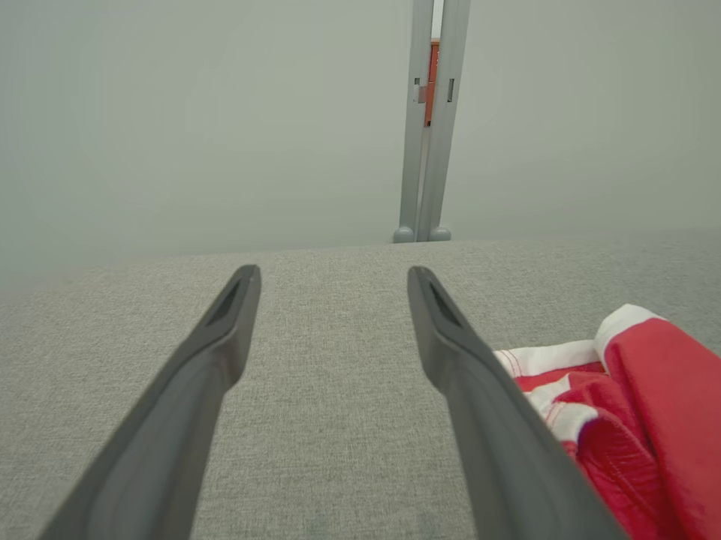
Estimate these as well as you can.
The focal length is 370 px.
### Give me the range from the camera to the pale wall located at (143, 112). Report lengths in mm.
544 millimetres

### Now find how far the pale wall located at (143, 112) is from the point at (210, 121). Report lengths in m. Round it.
0.11 metres

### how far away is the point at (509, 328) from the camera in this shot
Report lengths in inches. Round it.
11 inches

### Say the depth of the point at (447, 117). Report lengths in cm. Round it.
61 centimetres

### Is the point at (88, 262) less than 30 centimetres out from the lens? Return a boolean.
false

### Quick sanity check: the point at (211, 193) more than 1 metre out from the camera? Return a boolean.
false

